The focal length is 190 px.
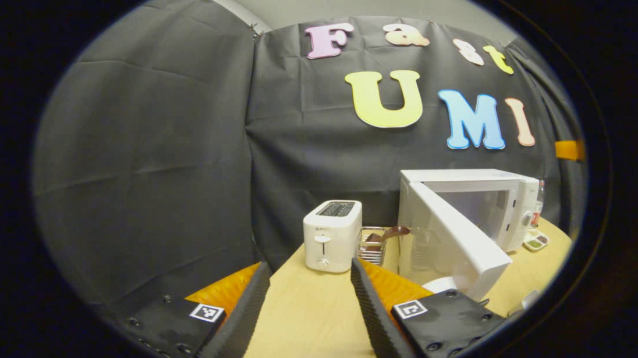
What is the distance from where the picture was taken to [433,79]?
645 mm

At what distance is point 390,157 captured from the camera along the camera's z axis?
73.9cm

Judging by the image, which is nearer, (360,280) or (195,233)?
(360,280)

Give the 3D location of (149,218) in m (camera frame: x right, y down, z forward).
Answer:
(-0.514, 0.140, 0.380)

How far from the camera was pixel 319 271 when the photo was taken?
458 mm

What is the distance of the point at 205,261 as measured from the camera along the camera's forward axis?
55.0 cm

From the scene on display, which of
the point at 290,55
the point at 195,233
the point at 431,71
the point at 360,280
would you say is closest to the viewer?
the point at 360,280

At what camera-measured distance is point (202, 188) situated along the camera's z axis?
23.45 inches

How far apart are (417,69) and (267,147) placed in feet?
2.849

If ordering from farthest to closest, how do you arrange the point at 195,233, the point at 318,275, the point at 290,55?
1. the point at 290,55
2. the point at 195,233
3. the point at 318,275

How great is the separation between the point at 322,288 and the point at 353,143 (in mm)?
625

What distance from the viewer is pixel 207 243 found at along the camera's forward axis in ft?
1.905

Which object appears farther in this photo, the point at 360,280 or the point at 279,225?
the point at 279,225

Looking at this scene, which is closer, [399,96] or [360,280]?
[360,280]

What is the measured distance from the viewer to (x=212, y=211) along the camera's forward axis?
0.629 m

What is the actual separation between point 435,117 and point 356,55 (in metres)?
0.513

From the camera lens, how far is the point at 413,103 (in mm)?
686

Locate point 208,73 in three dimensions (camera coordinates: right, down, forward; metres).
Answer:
(-0.470, -0.528, 0.581)

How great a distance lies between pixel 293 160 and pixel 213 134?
37.8cm

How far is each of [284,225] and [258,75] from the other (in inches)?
36.95

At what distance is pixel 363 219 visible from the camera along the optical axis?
0.789 m

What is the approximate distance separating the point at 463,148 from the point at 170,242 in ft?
4.053

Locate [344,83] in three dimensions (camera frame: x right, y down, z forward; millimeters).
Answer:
(126, -498, 752)
